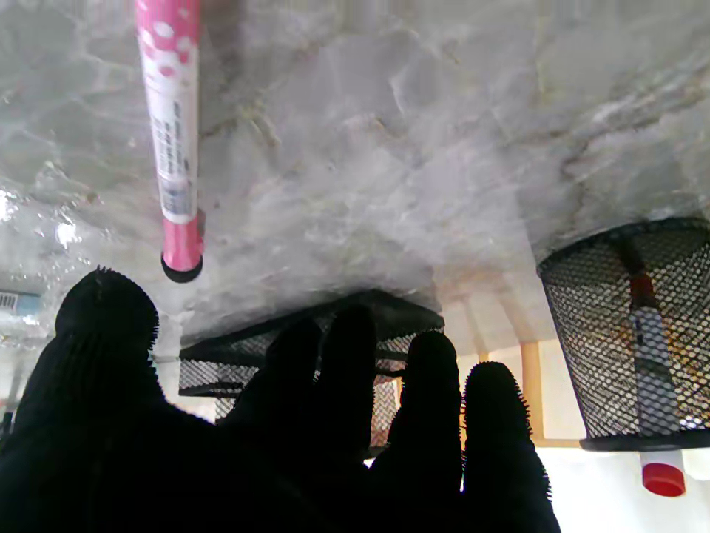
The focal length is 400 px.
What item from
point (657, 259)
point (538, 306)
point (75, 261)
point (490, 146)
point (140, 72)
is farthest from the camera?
point (538, 306)

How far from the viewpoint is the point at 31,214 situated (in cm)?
13.8

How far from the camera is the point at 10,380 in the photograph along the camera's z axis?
408 millimetres

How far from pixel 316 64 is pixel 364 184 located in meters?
0.055

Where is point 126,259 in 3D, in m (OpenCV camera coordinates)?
(-0.107, -0.003, 0.179)

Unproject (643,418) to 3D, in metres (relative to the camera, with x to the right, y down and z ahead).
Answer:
(0.124, 0.066, 0.186)

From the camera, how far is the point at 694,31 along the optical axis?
0.106m

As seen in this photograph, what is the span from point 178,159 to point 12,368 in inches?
15.85

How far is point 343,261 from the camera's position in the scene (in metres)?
0.209

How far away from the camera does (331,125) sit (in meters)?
0.118

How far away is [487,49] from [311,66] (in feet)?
0.140

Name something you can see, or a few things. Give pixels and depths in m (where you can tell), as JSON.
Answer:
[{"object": "pink marker", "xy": [171, 132], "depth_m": 0.096}, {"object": "black mesh desk organizer", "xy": [244, 348]}, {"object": "round black mesh pen cup", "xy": [665, 332]}]

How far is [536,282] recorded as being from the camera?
27.2cm

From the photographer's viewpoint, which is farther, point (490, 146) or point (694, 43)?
point (490, 146)

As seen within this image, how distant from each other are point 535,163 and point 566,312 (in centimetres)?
11.6

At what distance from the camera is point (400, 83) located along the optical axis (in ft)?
0.353

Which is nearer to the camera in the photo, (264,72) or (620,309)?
(264,72)

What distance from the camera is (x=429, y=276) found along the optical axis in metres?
0.243
